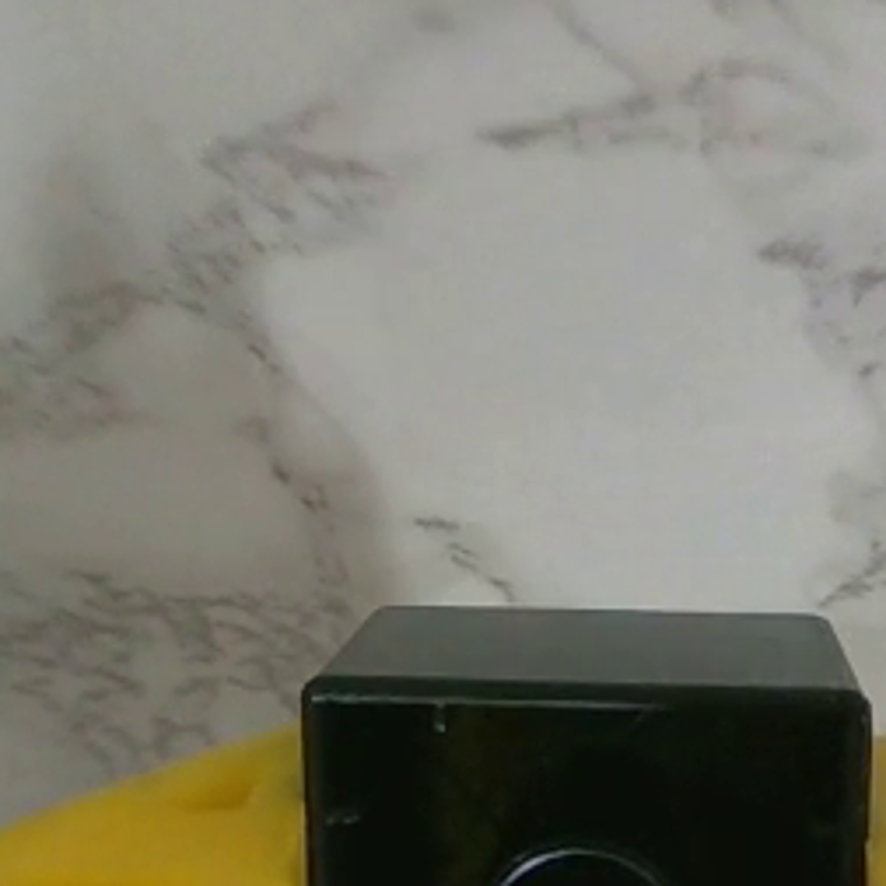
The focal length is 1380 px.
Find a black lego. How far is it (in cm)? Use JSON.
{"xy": [586, 779], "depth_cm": 7.7}
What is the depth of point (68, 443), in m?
0.14
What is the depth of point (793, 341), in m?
0.13
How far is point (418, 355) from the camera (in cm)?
13.1
